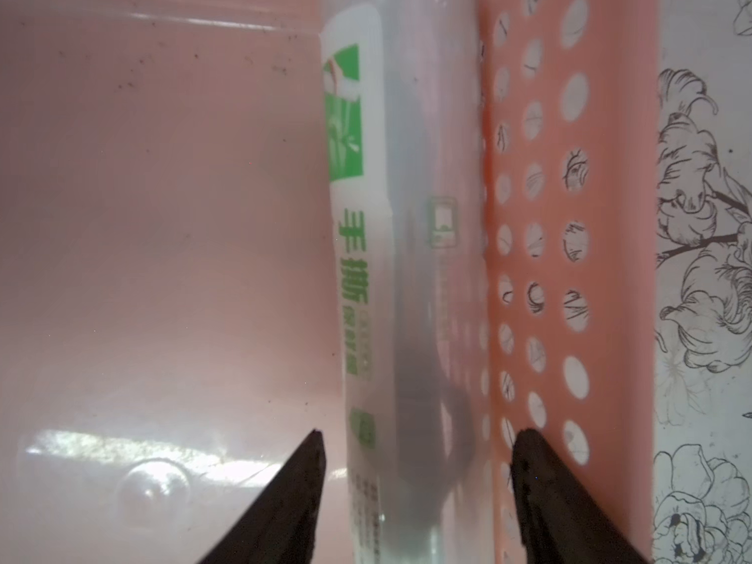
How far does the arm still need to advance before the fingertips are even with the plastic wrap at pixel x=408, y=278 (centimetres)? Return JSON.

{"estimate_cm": 1.4}

